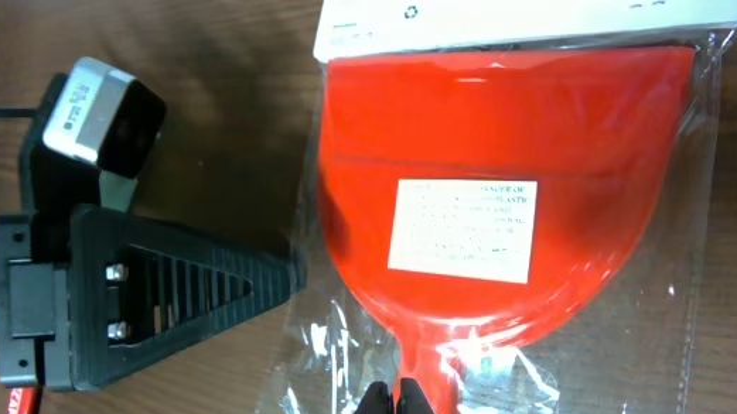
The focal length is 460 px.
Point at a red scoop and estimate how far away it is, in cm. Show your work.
Position in the image: (558, 119)
Edge pixels: (330, 252), (635, 244)
Apparent size = sqrt((635 - 330)**2 + (252 - 244)**2) = 305 px
Physical size ~ 12.9 cm
Depth = focal length * physical size / apparent size = 460 * 12.9 / 305 = 19.5 cm
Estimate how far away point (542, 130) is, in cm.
18.2
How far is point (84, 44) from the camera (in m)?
0.37
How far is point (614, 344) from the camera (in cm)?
18.5
